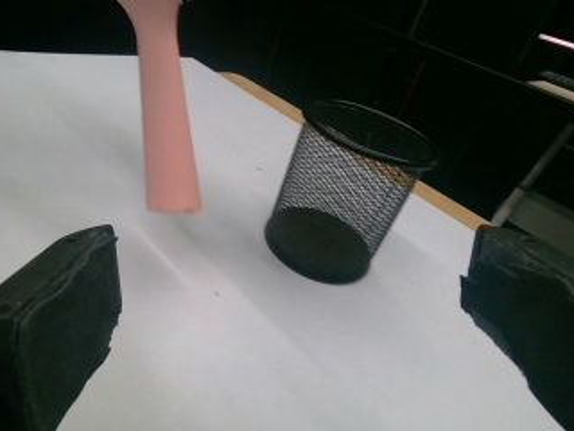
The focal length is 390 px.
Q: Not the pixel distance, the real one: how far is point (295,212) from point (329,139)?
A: roughly 5.7 cm
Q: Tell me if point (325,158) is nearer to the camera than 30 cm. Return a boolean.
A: true
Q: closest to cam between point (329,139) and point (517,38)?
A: point (329,139)
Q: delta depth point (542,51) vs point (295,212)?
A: roughly 111.5 cm
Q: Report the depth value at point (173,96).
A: roughly 18.6 cm
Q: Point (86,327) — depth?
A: roughly 7.1 cm
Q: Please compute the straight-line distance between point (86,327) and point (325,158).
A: roughly 17.7 cm
